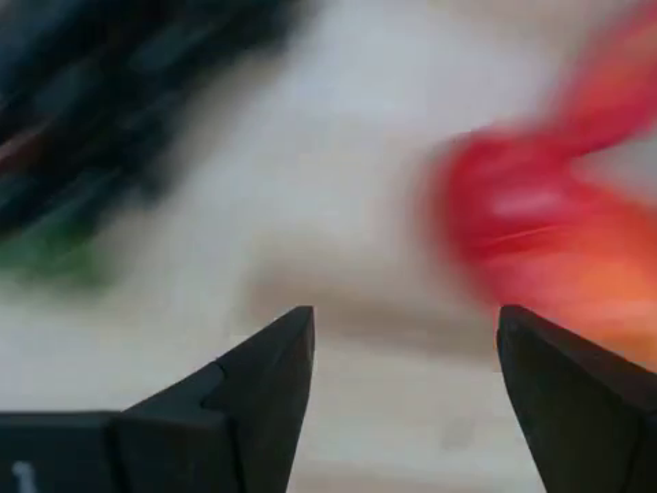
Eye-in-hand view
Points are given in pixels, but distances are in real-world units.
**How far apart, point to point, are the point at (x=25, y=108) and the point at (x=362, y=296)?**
12.9 cm

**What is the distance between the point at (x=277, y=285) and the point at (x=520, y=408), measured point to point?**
10.6 cm

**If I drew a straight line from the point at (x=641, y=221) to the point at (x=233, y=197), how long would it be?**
17.1 cm

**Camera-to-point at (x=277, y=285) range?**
17.5 cm

